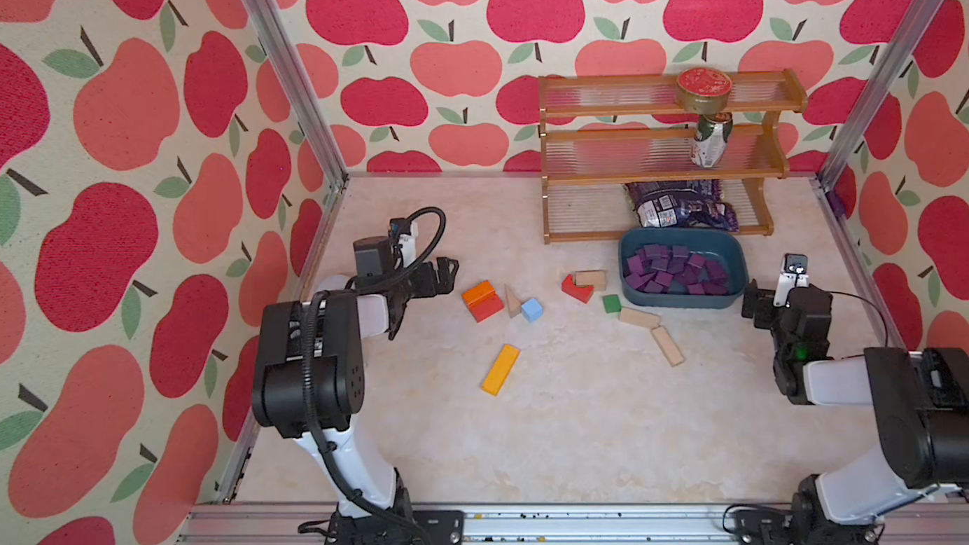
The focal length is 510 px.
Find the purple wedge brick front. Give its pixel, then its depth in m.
(635, 267), 1.040 m
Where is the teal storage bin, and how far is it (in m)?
(730, 247), 1.035 m
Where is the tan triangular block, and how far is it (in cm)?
(514, 305), 98.5 cm
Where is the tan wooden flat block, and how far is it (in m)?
(633, 316), 0.989 m
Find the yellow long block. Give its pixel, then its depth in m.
(498, 372), 0.916 m
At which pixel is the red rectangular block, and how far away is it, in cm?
(482, 309), 99.8 cm
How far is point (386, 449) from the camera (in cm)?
83.6
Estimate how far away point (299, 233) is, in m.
1.08
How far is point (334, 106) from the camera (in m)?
1.12
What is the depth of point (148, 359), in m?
0.69
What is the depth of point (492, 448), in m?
0.84
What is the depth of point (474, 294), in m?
1.00
